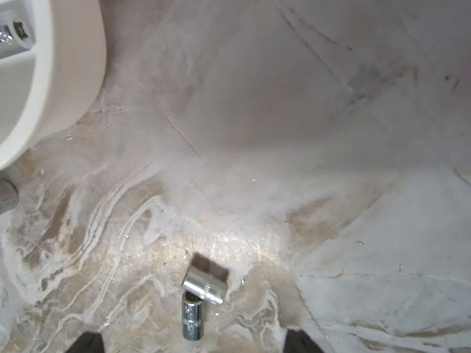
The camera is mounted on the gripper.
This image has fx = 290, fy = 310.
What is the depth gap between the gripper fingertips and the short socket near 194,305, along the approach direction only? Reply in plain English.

Roughly 2.2in ahead of the tips.

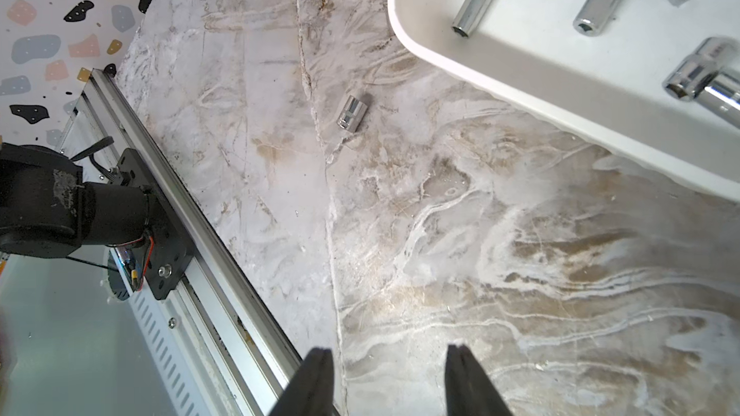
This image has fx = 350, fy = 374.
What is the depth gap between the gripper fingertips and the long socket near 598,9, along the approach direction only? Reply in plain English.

Roughly 7.1in ahead of the tips.

